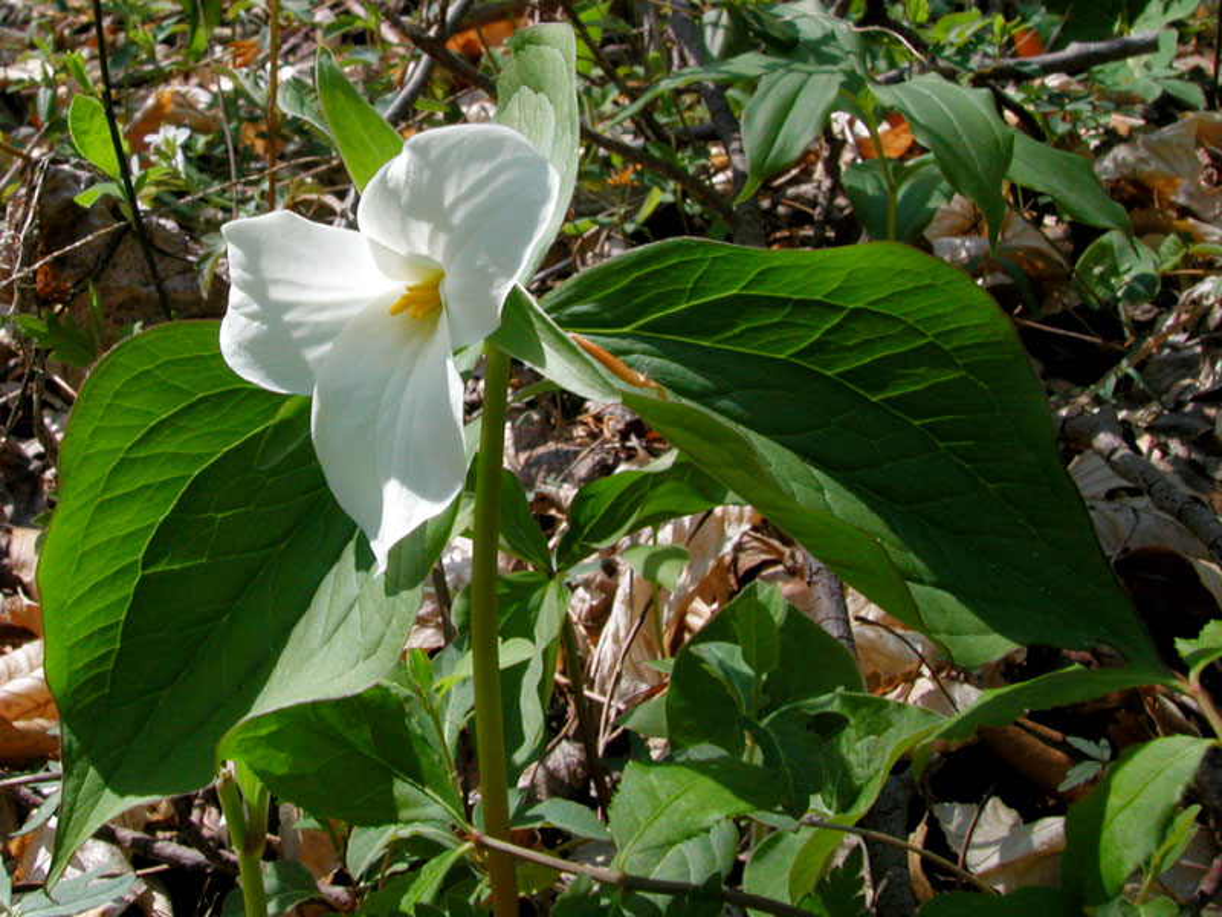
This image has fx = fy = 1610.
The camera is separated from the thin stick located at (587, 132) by 52 cm.
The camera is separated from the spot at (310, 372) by 29 cm.
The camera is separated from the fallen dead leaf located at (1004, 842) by 39 cm.
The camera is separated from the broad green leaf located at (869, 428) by 31 cm.
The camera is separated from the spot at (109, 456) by 31 cm.
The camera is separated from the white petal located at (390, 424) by 28 cm.
